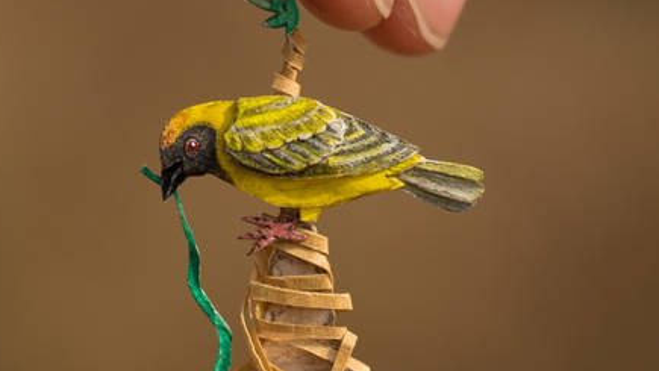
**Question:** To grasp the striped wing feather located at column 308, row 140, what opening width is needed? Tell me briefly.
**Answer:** The striped wing feather located at column 308, row 140: about 1.3 cm.

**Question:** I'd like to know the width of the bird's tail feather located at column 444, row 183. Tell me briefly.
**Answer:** About 0.8 cm.

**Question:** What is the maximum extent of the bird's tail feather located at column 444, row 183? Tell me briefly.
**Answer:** It comes to about 1.6 cm.

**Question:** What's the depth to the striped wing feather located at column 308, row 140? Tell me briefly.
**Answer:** It's 28.3 cm away.

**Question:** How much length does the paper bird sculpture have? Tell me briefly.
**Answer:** around 5.7 cm

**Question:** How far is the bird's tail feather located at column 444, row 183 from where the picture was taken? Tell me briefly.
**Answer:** The bird's tail feather located at column 444, row 183 sits about 29.2 cm away.

